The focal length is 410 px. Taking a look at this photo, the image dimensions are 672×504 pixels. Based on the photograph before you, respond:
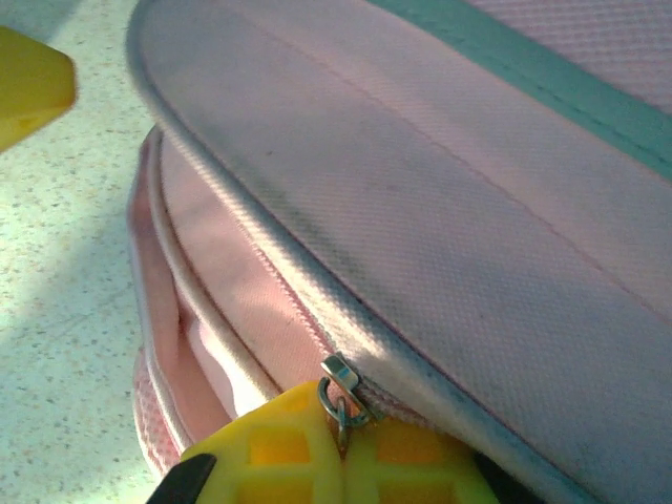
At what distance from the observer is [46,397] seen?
25.0cm

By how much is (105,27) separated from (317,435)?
0.36 m

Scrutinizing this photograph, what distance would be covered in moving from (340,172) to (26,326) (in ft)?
0.92

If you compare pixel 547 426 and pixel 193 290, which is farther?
pixel 193 290

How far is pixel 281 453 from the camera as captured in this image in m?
0.07

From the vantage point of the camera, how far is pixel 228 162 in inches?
3.52

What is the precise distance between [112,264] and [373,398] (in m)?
0.24

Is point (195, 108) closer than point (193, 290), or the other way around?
point (195, 108)

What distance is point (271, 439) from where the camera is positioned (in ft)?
0.23

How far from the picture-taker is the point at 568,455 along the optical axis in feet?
0.20

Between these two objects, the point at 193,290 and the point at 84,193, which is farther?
the point at 84,193

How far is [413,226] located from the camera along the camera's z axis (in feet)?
0.26

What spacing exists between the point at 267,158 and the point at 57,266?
25.2 cm

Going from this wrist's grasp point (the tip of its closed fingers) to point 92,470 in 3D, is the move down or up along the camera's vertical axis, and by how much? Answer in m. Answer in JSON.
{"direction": "down", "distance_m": 0.088}

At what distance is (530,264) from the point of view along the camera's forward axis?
76 millimetres

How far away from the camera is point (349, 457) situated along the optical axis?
0.06 m

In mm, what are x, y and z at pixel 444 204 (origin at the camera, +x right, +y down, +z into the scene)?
(21, -10, 81)

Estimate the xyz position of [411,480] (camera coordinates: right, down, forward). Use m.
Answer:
(0.010, 0.032, 0.058)

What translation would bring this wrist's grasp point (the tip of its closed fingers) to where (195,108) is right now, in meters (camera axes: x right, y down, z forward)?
(-0.035, -0.070, 0.005)

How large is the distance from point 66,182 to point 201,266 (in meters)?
0.22

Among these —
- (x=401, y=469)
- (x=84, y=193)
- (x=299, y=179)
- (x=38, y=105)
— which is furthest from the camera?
(x=84, y=193)

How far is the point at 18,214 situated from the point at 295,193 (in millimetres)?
302

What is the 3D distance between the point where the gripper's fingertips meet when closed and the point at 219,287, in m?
0.06

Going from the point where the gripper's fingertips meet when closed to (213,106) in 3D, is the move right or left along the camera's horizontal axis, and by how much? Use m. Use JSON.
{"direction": "left", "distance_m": 0.031}

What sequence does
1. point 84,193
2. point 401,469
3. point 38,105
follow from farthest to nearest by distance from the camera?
point 84,193 → point 38,105 → point 401,469

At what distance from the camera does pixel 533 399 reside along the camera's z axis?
0.07 metres

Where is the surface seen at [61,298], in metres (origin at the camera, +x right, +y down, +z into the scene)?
(-0.180, 0.028, 0.265)
